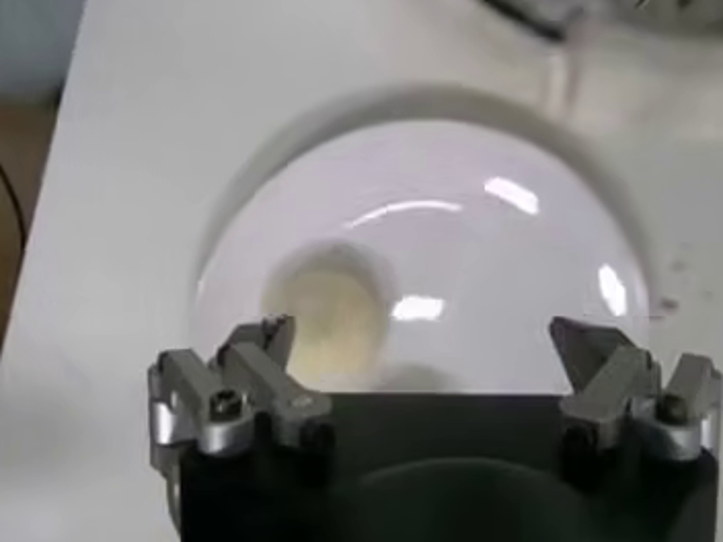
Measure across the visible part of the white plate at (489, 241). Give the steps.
True span ~ 28.2 cm
Edges: (213, 251), (636, 261)
Span in pixels = sqrt((636 - 213)**2 + (261 - 251)**2) = 423 px
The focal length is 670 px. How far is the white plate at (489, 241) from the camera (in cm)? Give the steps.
Distance from the camera = focal length * true span / span in pixels = 670 * 28.2 / 423 = 44.7 cm
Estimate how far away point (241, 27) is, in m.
0.45
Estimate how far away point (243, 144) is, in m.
0.45
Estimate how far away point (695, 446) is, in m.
0.14
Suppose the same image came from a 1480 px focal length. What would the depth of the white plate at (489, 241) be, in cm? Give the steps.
Distance from the camera = focal length * true span / span in pixels = 1480 * 28.2 / 423 = 98.7 cm
